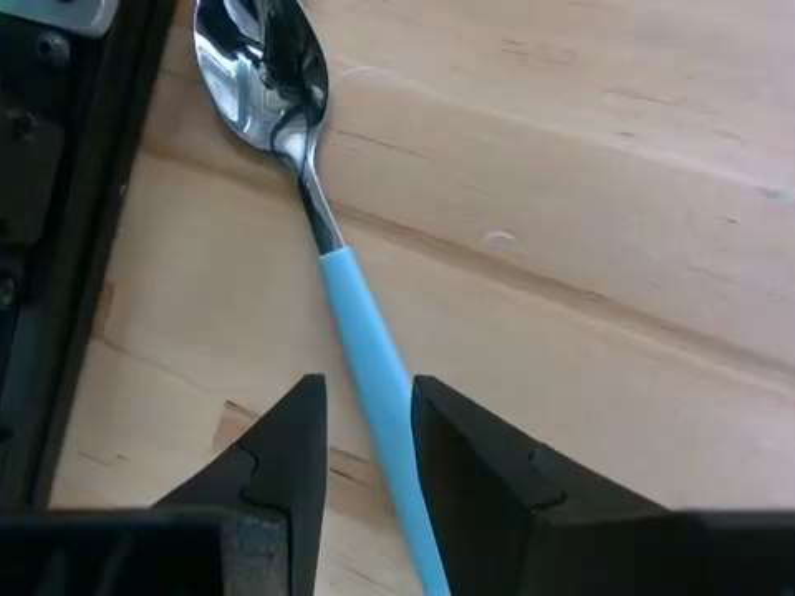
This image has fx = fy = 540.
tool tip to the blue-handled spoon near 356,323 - 22 millimeters
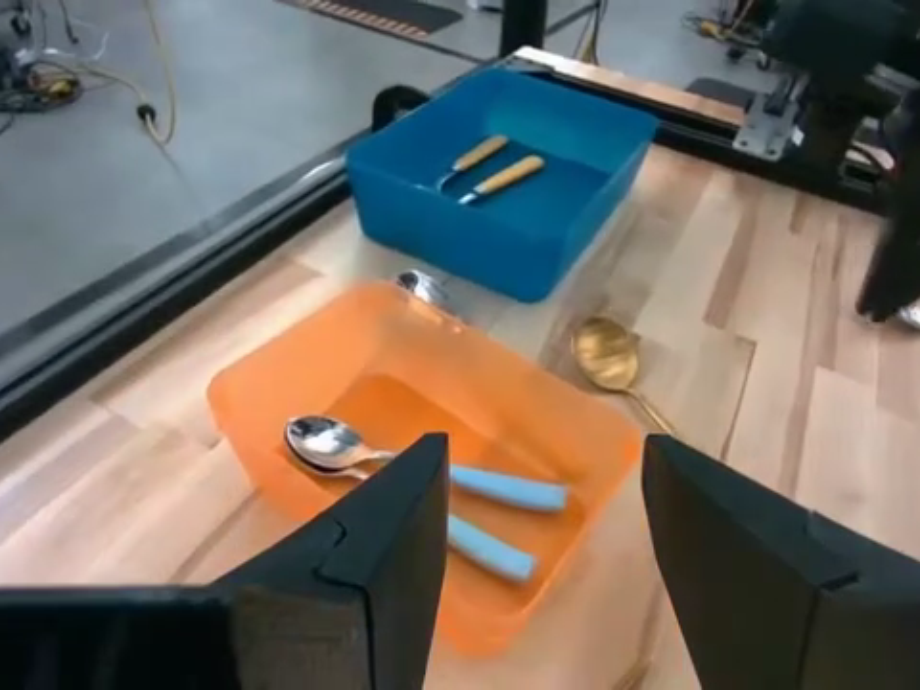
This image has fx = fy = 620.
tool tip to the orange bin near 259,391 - 258 millimeters
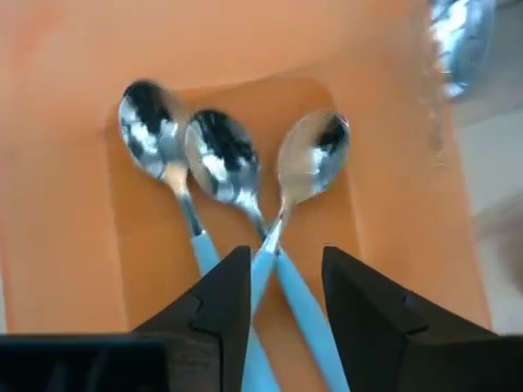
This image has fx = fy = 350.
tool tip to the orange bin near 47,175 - 113 millimeters
